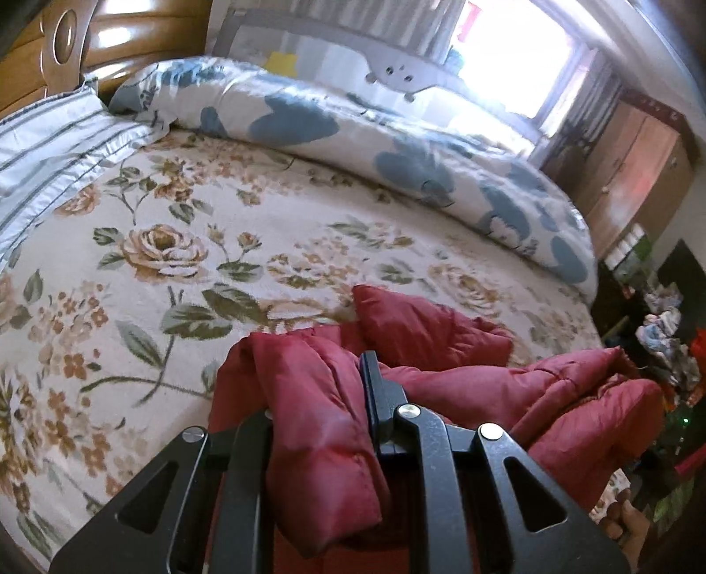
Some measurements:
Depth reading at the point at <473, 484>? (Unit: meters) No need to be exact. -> 0.06
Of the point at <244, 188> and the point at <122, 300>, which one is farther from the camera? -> point at <244, 188>
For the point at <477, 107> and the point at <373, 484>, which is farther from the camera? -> point at <477, 107>
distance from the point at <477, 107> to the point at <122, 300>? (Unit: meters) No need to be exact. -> 1.57
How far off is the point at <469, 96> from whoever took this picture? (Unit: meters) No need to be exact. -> 1.00
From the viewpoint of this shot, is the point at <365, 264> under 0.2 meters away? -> no
